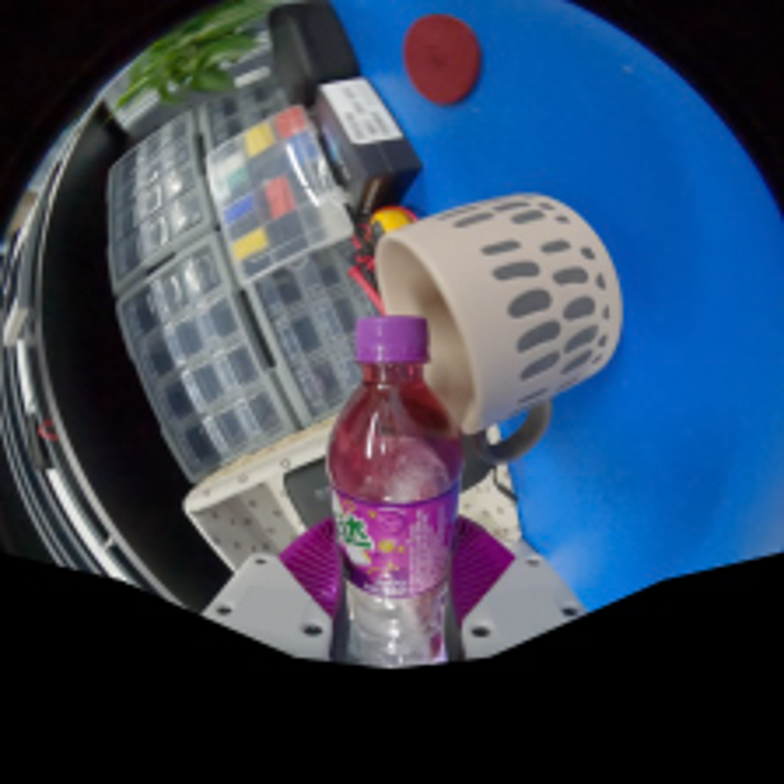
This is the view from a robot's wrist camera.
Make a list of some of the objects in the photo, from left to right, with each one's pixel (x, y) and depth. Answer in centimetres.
1. clear plastic organizer box: [215, 397]; 32.5 cm
2. clear plastic organizer box: [274, 194]; 24.9 cm
3. clear plastic organizer box: [309, 309]; 33.6 cm
4. beige mug: [519, 299]; 8.8 cm

